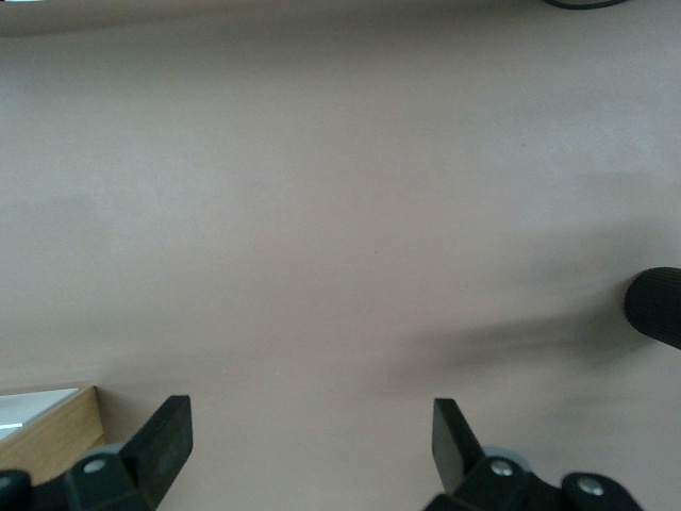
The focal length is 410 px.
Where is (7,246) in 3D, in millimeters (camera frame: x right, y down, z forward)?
(-473, -15, 576)

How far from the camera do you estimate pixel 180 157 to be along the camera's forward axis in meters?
0.550

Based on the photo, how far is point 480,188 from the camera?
1.770 ft

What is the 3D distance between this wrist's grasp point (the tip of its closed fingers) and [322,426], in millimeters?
463

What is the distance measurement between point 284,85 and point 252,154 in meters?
0.098

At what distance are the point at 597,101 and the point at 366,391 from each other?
1.602 feet

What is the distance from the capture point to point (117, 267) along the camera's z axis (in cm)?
57.2

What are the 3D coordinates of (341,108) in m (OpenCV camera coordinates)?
(-0.003, -0.194, 0.534)

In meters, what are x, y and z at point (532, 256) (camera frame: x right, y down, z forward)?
(0.253, -0.002, 0.547)

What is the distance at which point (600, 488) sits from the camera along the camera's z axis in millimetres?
97

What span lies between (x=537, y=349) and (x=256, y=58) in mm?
541

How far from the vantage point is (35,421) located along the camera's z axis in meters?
0.491

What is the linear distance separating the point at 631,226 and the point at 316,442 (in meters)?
0.523

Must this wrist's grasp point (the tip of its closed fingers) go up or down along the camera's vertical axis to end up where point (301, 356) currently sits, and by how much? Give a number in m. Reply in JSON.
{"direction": "down", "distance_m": 0.079}

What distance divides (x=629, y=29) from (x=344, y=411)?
2.036 ft

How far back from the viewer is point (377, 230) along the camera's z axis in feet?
1.809

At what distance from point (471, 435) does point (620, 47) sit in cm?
58.4

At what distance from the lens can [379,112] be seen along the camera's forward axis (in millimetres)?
533

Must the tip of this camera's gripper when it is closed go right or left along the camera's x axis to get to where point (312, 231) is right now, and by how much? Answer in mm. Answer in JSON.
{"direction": "left", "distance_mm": 31}

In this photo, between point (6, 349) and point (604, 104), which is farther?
point (6, 349)

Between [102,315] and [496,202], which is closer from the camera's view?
[496,202]

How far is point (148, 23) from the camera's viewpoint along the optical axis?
0.530 meters

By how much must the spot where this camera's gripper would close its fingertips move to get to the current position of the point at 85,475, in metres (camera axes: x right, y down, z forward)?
(-0.052, -0.006, -0.064)

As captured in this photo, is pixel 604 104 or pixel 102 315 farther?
pixel 102 315

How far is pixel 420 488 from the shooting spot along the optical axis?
59.5cm
